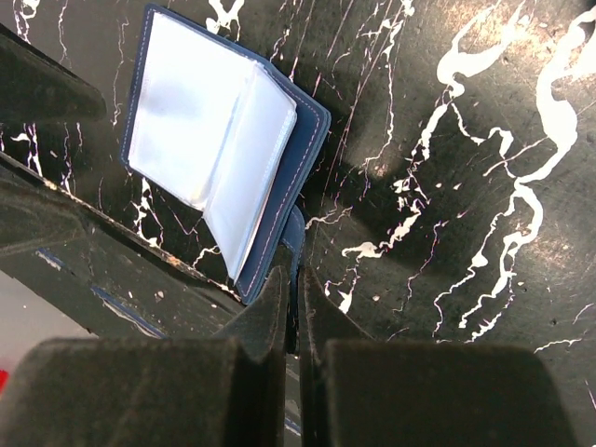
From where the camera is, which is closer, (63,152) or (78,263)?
(63,152)

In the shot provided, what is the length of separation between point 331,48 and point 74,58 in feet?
0.614

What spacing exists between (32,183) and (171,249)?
156 mm

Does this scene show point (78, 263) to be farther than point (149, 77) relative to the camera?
Yes

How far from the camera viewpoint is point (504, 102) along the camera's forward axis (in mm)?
157

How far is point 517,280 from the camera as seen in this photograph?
17.8cm

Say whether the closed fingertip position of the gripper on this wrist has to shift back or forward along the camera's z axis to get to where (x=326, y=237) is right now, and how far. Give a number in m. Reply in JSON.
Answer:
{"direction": "forward", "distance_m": 0.064}

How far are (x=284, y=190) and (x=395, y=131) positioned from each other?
6.6cm

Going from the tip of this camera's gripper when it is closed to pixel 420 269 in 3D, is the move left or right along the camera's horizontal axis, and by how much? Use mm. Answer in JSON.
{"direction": "right", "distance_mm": 67}

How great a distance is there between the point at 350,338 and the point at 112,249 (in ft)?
0.913

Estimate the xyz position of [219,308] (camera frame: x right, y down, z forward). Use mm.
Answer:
(-59, 61, 274)

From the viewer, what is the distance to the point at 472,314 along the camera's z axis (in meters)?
0.192

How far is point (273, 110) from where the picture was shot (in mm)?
165

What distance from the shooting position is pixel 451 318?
19.8cm

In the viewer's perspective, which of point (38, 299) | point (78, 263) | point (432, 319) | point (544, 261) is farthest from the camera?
point (38, 299)

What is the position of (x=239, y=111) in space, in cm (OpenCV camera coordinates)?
(-3.2, -6.3, 19.9)

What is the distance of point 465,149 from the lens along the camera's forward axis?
0.169m

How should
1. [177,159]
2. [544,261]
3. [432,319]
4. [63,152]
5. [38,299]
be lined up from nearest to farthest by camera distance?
[544,261], [432,319], [177,159], [63,152], [38,299]

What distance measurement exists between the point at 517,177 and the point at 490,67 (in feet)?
0.163

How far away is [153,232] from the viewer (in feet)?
0.890

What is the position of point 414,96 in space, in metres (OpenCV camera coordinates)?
(0.055, -0.061, 0.170)

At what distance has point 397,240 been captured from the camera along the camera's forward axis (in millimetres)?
196

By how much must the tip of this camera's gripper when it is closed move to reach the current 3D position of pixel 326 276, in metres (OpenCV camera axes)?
(0.018, 0.010, 0.073)

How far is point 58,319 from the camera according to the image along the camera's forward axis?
0.370 m

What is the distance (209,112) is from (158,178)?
0.201 feet

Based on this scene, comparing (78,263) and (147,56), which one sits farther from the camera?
(78,263)

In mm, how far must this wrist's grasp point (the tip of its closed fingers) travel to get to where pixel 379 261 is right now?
72
